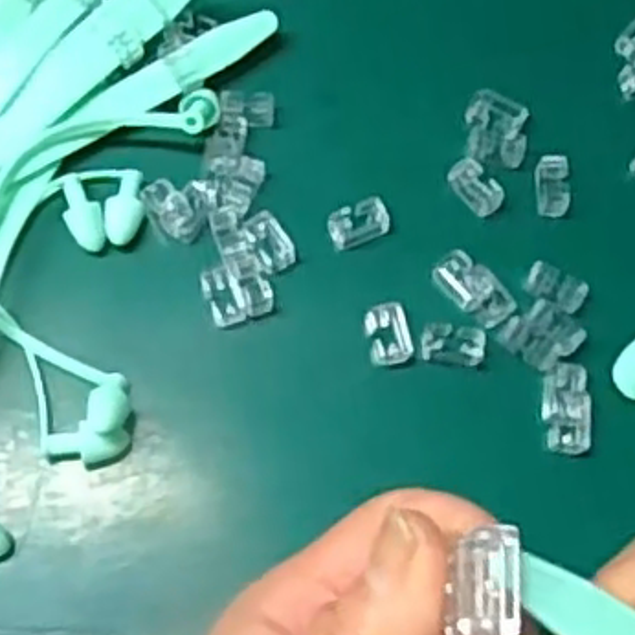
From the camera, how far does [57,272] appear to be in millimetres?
318

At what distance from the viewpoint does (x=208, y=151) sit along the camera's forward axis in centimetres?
32.7

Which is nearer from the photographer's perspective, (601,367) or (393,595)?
(393,595)

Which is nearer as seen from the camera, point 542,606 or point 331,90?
point 542,606

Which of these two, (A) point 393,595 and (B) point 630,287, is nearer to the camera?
(A) point 393,595

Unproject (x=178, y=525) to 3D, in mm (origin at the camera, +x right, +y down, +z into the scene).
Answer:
(-39, 58, 301)

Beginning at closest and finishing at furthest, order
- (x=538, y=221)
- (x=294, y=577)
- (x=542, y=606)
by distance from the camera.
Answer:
(x=542, y=606)
(x=294, y=577)
(x=538, y=221)

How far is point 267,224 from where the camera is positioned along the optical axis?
12.68 inches

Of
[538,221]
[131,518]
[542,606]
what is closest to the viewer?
[542,606]

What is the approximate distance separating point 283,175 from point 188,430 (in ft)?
0.272

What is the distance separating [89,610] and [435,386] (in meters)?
0.115

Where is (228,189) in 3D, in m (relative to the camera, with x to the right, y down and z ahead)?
(-0.027, -0.038, 0.324)

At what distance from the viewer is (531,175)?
0.335 m

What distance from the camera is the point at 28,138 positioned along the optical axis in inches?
12.54

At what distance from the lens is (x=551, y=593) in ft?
0.643

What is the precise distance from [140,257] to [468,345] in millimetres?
99

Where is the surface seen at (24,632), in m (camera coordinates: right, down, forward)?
(-0.078, 0.084, 0.285)

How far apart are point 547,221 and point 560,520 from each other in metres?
0.087

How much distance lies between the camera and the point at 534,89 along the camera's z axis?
0.348 m

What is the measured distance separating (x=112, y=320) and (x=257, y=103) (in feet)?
0.265

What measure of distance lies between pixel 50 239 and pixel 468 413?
0.133m

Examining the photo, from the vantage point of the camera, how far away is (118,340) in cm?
31.4

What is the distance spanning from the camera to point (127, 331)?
315mm
